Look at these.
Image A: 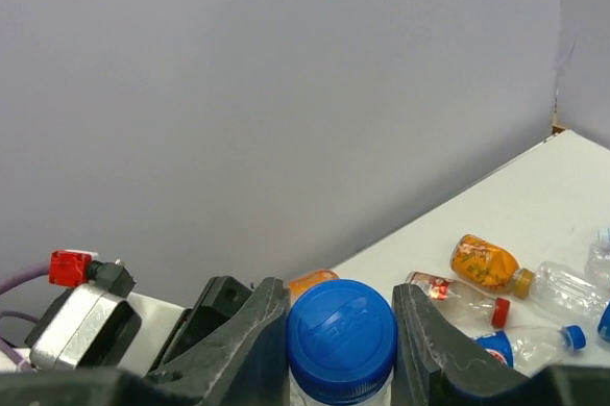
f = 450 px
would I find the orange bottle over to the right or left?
right
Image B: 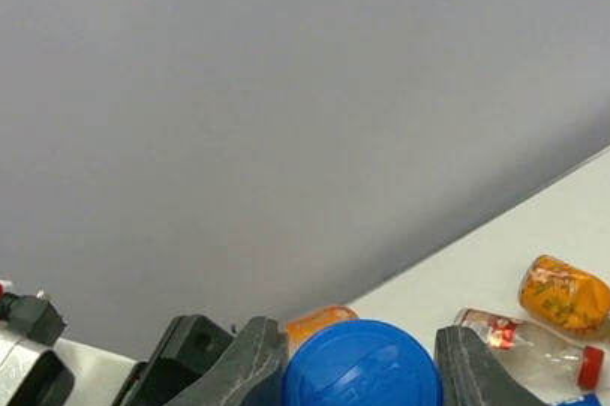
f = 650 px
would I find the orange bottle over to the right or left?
right
